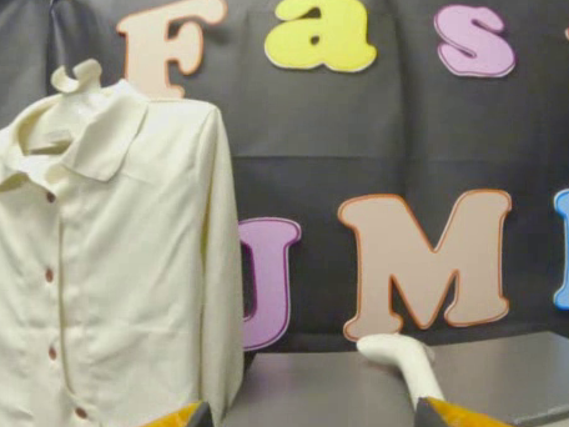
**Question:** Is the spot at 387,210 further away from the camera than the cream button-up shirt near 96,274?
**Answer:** Yes

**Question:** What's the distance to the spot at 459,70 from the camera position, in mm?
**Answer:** 771 millimetres

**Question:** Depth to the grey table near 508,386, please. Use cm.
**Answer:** 38.2 centimetres

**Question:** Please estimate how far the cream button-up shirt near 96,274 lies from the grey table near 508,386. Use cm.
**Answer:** 48.6 centimetres

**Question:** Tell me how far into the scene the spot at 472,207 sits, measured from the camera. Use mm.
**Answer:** 737 millimetres

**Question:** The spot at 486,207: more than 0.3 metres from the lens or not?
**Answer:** Yes

